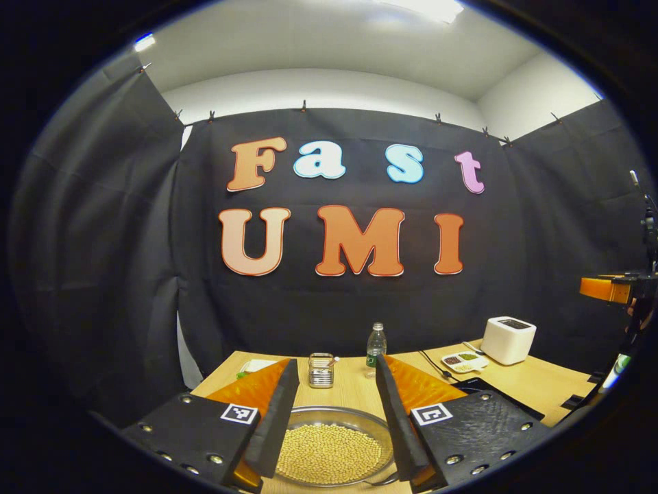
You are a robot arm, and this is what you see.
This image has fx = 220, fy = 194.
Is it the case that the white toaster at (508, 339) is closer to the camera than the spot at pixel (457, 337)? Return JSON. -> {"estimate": true}
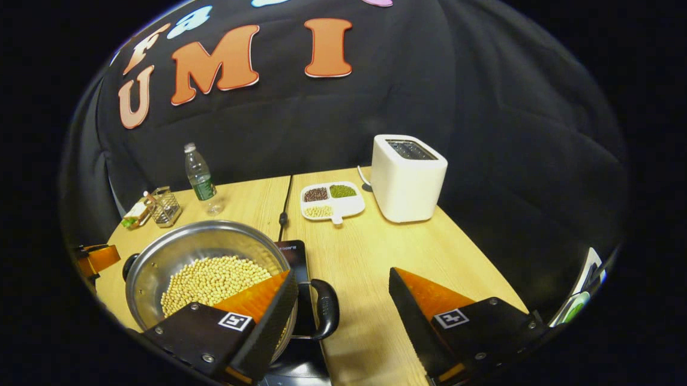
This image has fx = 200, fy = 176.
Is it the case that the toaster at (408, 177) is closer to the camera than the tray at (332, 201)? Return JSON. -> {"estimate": true}
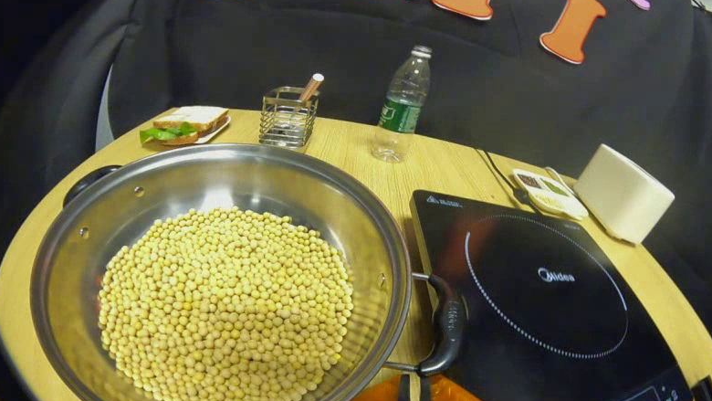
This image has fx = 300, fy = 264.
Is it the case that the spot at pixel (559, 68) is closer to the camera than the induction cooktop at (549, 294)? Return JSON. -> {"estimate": false}
